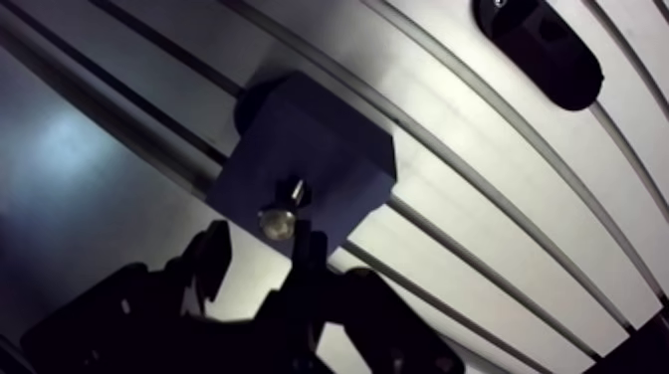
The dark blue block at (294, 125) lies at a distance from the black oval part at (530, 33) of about 15 cm.
